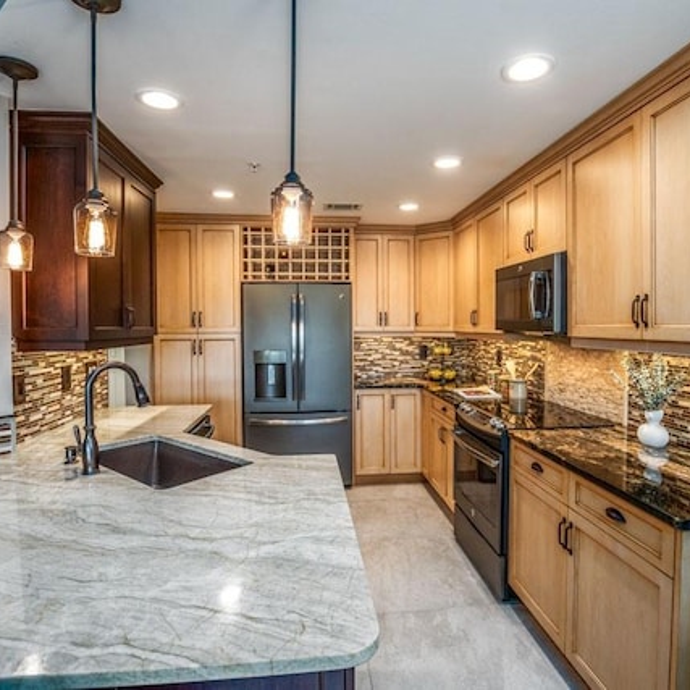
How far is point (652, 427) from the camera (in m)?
1.86
